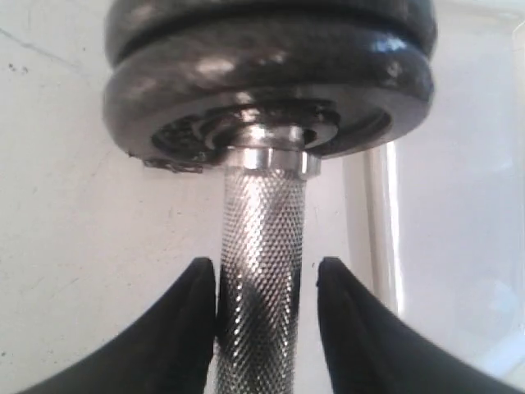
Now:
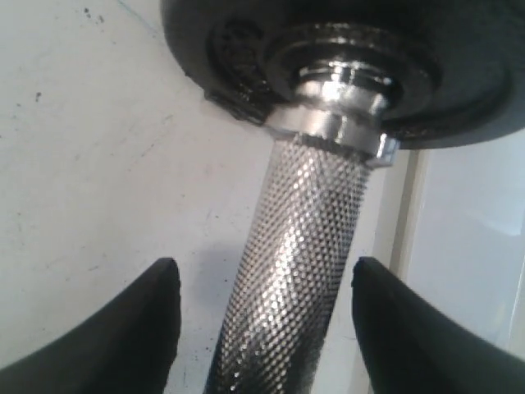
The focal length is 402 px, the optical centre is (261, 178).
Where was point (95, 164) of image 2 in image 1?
[52, 193]
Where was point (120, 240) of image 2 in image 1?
[93, 252]
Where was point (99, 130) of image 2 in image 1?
[48, 163]
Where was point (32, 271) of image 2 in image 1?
[20, 293]
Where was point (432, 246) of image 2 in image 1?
[413, 195]
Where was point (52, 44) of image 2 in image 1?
out of view
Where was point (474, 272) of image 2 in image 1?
[468, 210]
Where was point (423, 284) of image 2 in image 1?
[413, 232]
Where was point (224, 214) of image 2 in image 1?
[186, 210]
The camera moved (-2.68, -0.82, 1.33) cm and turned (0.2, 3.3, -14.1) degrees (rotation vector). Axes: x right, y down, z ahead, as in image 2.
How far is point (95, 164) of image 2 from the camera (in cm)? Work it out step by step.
Same point in image 1: (52, 193)
Lens distortion: small
Without the rotation = (52, 193) rotated by (-0.2, -3.3, 14.1) degrees = (24, 139)
Shift in x = 24 − 95 = -71 px
Pixels from centre = 24 − 261 = -237 px
Depth = (focal length × move right − pixels from centre × move ahead) ÷ shift = (402 × (-2.68) − (-237) × 1.33) ÷ (-71) = (-1077.36 − (-315.21)) ÷ (-71) = -762.15 ÷ (-71) = 10.7 cm
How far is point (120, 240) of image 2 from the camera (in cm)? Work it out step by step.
Same point in image 1: (93, 252)
Lens distortion: small
Without the rotation = (93, 252) rotated by (-0.2, -3.3, 14.1) degrees = (52, 208)
Shift in x = 52 − 120 = -68 px
Pixels from centre = 52 − 261 = -209 px
Depth = (focal length × move right − pixels from centre × move ahead) ÷ shift = (402 × (-2.68) − (-209) × 1.33) ÷ (-68) = (-1077.36 − (-277.97)) ÷ (-68) = -799.39 ÷ (-68) = 11.8 cm
